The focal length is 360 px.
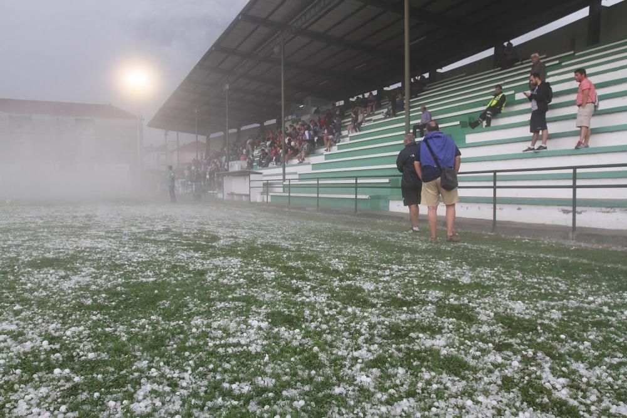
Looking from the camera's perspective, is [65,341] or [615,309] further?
[615,309]

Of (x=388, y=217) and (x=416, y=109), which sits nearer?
(x=388, y=217)

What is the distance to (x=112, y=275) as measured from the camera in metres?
3.34

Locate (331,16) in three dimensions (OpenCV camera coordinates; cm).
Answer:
(67, -725, 1370)

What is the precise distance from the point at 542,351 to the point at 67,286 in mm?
3381

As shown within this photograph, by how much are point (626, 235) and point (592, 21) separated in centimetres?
1210

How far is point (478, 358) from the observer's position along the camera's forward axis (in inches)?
71.5

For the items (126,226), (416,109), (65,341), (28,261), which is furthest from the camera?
(416,109)

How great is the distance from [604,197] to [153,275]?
6.79 metres

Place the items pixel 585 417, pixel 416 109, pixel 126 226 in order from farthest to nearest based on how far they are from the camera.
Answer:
pixel 416 109
pixel 126 226
pixel 585 417

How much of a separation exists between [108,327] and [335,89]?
77.3 feet

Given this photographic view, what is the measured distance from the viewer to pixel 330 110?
65.8ft

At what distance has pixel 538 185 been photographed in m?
6.17

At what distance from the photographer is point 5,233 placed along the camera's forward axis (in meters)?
6.12

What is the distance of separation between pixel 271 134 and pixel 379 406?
74.8 feet

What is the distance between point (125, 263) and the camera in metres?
3.86

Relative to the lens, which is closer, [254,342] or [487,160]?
[254,342]

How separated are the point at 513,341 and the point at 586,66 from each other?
11.9 meters

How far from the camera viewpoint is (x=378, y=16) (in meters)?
13.8

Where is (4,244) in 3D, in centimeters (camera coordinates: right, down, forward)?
(-423, 49, 498)

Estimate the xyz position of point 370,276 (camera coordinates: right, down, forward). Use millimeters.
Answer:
(540, 638, 3461)

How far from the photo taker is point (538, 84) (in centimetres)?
783

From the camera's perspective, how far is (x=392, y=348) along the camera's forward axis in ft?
6.34
